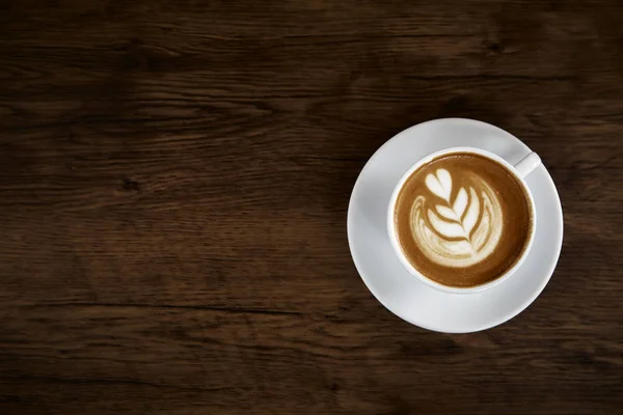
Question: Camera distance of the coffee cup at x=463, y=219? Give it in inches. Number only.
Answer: 26.9

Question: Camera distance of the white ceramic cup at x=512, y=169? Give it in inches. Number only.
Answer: 26.5

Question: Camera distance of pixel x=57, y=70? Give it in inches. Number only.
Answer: 29.6

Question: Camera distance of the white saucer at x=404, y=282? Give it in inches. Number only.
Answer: 28.0

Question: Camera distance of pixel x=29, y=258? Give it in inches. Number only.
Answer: 29.6

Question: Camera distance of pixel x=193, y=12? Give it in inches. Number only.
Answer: 29.4

